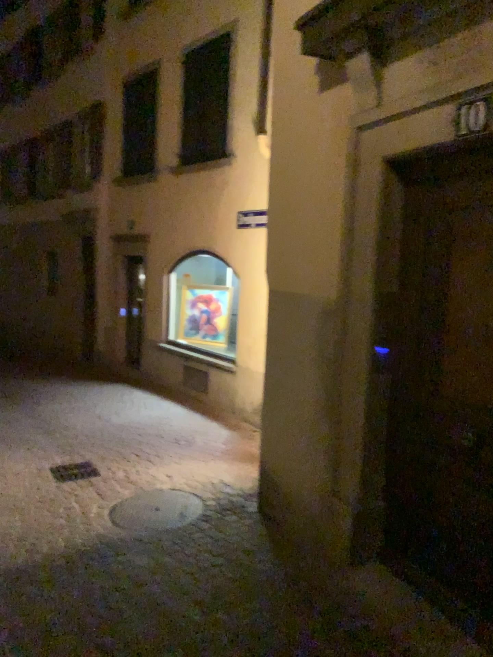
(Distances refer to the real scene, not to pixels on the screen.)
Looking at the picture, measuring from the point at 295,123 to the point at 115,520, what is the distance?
121 inches

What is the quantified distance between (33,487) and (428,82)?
4145 mm

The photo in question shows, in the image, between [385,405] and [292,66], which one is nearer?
[385,405]

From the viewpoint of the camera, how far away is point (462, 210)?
2676 mm

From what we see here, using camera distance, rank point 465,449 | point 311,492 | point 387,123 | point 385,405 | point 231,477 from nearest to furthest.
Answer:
point 465,449 < point 387,123 < point 385,405 < point 311,492 < point 231,477

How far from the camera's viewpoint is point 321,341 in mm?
3447

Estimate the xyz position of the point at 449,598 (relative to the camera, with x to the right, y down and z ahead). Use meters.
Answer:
(1.04, 1.41, 2.81)

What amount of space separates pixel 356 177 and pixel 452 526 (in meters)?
1.94

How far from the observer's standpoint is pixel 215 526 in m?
3.90

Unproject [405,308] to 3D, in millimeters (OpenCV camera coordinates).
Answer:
(873, -73, 3008)

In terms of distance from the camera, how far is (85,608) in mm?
2875

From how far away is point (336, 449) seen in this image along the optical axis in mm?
3312

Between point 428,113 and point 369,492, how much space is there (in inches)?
81.6

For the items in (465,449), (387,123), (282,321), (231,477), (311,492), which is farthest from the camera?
(231,477)

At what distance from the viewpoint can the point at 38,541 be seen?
143 inches

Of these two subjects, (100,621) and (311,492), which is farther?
(311,492)

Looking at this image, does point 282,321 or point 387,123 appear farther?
point 282,321

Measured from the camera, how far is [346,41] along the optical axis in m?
3.04

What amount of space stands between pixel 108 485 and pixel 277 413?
173 centimetres

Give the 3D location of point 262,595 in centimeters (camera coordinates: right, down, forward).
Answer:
(9, 149, 301)

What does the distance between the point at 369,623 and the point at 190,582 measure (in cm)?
101

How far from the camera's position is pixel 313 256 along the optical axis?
12.1 feet

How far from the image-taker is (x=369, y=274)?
3027mm
